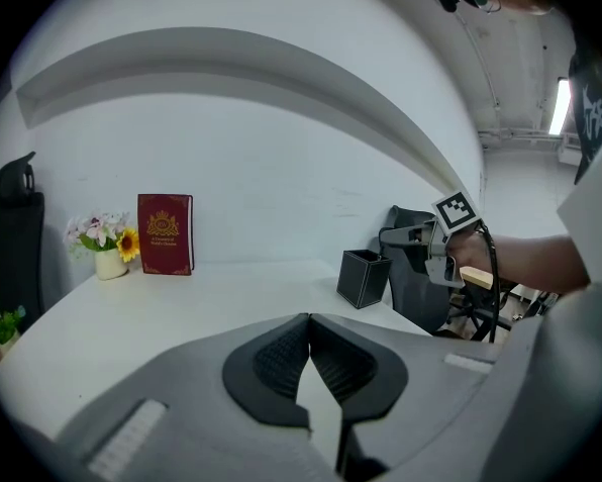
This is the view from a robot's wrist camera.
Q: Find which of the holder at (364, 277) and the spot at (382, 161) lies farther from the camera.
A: the spot at (382, 161)
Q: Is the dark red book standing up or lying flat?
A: Standing upright
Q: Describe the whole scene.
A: A white table stands against a white wall, holding a dark red book with gold decoration, a pale pot of flowers and a black open-topped container. On the right, a person's hand holds a grey device with a black-and-white square marker on it. Black gripper jaws are in the foreground, and a dark chair and a ceiling light can be seen in the background.
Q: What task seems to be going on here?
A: Someone seems to be using hand-held grippers to handle items on a white table, though the exact goal isn't clear.
